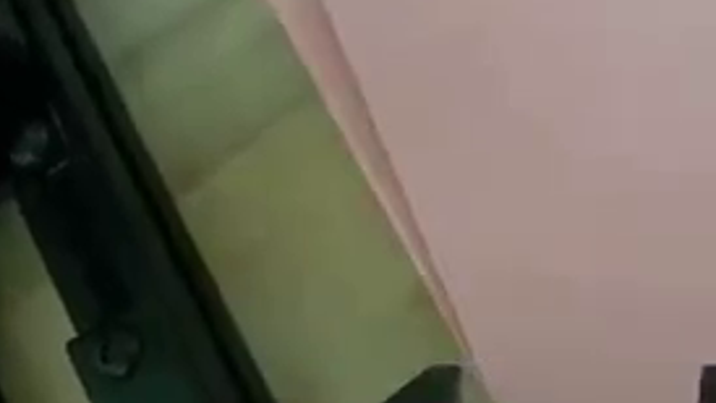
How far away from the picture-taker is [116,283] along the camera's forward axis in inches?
6.76

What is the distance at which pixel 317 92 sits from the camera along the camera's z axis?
18.6 cm

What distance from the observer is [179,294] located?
6.67 inches

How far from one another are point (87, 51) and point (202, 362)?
0.252ft

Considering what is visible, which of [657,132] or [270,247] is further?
[270,247]

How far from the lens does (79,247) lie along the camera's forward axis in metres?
0.18

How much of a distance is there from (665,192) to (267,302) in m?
0.08

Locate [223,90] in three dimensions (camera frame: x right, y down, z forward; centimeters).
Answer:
(-2.9, -2.4, 19.5)

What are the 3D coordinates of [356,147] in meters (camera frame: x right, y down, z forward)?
(0.000, -0.011, 0.180)

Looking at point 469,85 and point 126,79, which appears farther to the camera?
point 126,79

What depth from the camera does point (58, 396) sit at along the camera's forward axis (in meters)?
0.19

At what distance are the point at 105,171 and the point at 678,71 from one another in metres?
0.11

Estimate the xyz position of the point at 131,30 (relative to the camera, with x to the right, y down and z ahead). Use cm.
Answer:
(-5.1, -3.9, 20.8)

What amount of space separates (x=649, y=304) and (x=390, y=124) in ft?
0.21

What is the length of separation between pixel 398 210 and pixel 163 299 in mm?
49

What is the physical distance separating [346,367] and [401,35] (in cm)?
7.0

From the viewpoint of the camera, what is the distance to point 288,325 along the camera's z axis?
179 millimetres

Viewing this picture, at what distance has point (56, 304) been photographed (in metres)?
0.20

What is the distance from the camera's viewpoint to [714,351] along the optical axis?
0.477 ft

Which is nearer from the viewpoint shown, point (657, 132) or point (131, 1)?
point (657, 132)

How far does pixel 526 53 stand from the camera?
0.17 metres
